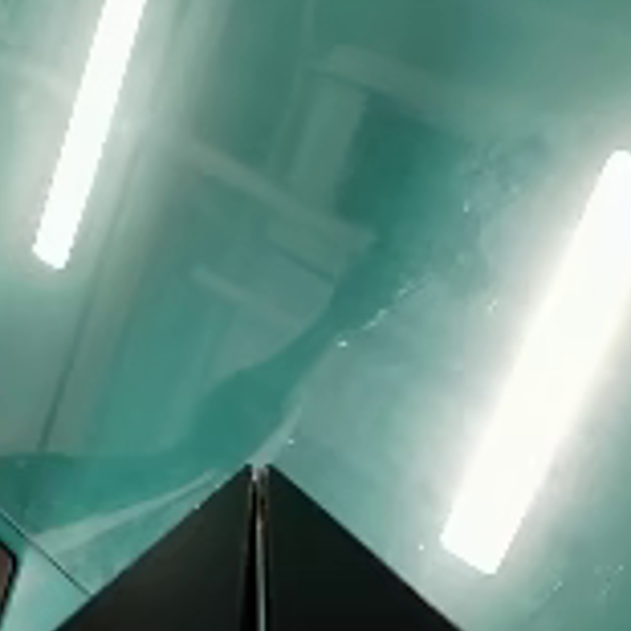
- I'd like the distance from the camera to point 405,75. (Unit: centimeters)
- The camera is 52.0 centimeters from point 405,75.
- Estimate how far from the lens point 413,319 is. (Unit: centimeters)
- Depth: 51.7 centimeters.
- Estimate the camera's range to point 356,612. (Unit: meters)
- Maybe 0.110 meters.
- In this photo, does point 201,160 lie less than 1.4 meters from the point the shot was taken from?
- Yes
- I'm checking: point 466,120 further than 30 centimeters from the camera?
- Yes
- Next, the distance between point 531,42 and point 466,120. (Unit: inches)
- Approximately 1.9 inches.
